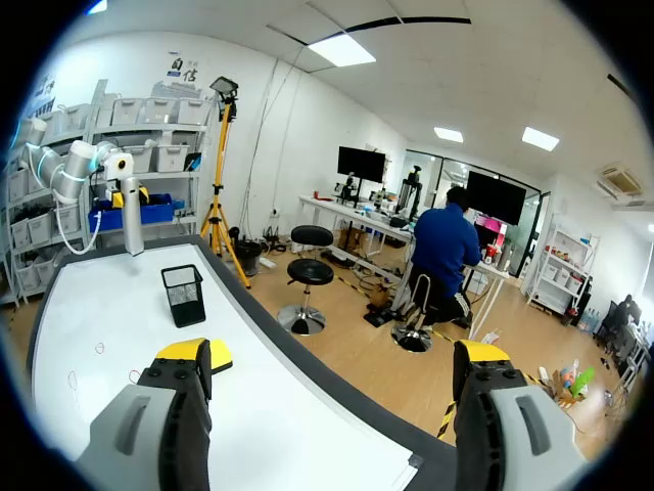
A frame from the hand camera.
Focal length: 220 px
the holder at (185, 295) camera depth (m): 0.32
the point at (365, 252) camera depth (m): 3.35
distant one of the point at (431, 158), the point at (157, 253): point at (431, 158)
the point at (335, 125) distance to camera (m): 3.25
farthest of the point at (319, 243) and the point at (403, 250): point at (403, 250)
direct distance the point at (431, 158)–the holder at (185, 295) (m): 6.17
camera range to the point at (230, 364) (m): 0.28
